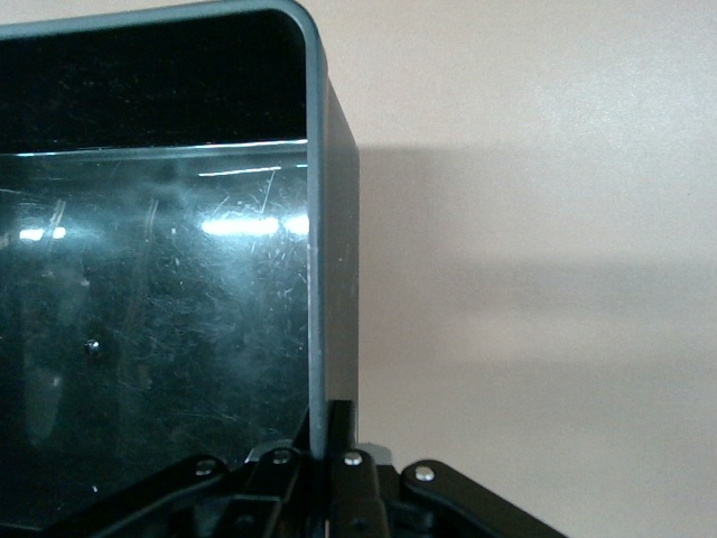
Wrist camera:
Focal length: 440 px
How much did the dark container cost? The photo can't show what the container cost.
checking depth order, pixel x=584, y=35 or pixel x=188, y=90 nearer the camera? Pixel x=188, y=90.
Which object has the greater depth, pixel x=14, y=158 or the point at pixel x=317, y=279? Pixel x=14, y=158.
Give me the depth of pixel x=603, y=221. 25.0 centimetres.
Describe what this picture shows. A black gripper is closed around the edge of a dark, scratched, shiny container with a rounded corner, against a plain pale surface.
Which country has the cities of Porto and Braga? Portugal
